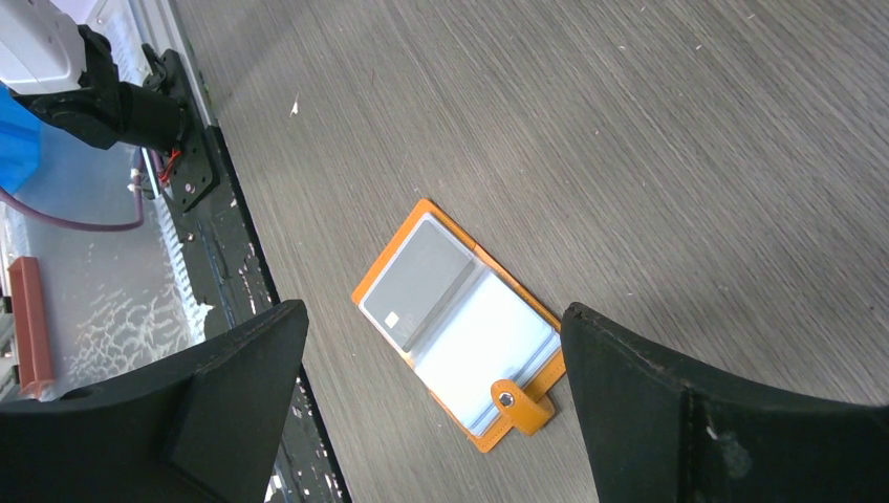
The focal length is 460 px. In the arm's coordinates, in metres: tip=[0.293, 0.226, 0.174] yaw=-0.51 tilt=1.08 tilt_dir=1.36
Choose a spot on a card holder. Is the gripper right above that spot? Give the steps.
Card holder: at (461, 320)
Spot straight below the gripper: (555, 313)
Offset right in the picture: about -0.062 m
Offset up in the picture: about -0.005 m
Picture right, in the arm's axes = (cos(yaw), sin(yaw)) = (cos(-0.51), sin(-0.51)) = (0.873, -0.488)
Picture up, in the arm's axes = (-sin(yaw), cos(yaw)) = (0.488, 0.873)
Move = offset right * picture right + offset up * picture up = -0.062 * (0.873, -0.488) + (-0.005) * (0.488, 0.873) = (-0.057, 0.026) m
Target = tip + move = (0.293, 0.226) + (-0.057, 0.026) = (0.236, 0.252) m
Length of the move = sqrt((-0.057)^2 + 0.026^2) = 0.063 m
Lined up (within 0.02 m)? 0.063 >= 0.02, so no
